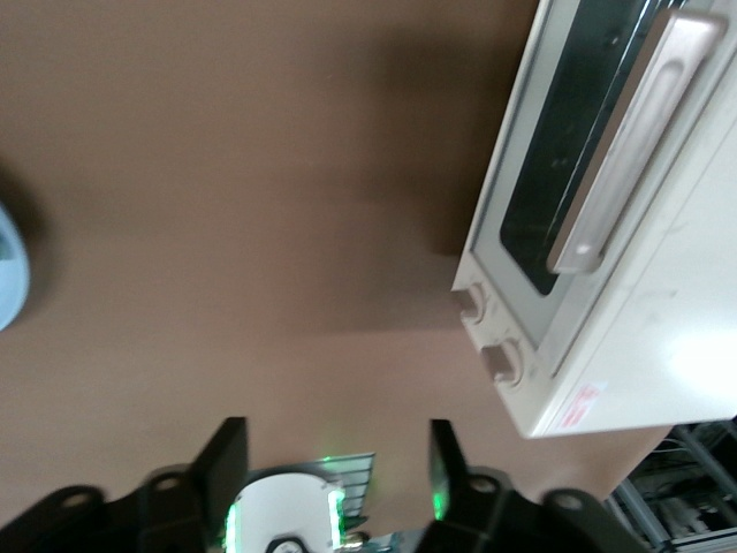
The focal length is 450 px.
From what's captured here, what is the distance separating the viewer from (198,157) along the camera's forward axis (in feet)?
1.16

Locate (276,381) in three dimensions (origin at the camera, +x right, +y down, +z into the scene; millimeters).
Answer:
(-116, 125, 531)

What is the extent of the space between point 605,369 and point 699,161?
0.471 ft

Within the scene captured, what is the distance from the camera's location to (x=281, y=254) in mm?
426

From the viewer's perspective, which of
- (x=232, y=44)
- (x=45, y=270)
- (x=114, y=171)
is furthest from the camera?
(x=45, y=270)

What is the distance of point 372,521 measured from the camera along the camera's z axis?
81.5 centimetres

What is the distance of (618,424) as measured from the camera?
0.34m

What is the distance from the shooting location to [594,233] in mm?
244

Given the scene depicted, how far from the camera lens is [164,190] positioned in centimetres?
36.4

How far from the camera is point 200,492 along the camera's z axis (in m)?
0.11

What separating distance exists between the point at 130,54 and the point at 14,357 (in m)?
0.32

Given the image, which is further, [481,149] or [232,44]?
[481,149]

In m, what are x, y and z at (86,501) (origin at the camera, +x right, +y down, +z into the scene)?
(-0.062, 0.049, 0.095)

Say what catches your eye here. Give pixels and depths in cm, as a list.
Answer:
- toaster oven [628, 230]: 23.8 cm
- handle [628, 145]: 21.7 cm
- oven door [589, 174]: 23.3 cm

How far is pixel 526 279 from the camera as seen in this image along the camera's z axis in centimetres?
33.6

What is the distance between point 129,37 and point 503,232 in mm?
313

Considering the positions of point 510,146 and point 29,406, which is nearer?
point 510,146

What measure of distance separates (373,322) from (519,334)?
0.661ft
